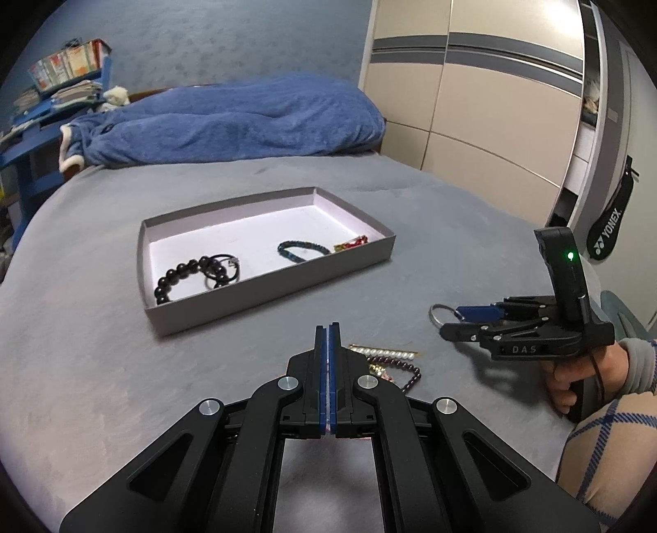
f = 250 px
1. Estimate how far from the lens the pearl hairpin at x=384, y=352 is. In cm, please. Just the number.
20.3
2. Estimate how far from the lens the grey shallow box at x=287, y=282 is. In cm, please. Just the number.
23.6
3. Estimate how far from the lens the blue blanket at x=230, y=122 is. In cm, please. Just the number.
78.2
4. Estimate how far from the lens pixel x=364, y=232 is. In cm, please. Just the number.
36.2
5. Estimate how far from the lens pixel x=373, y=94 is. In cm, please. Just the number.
165.7
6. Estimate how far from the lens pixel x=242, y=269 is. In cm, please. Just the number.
27.4
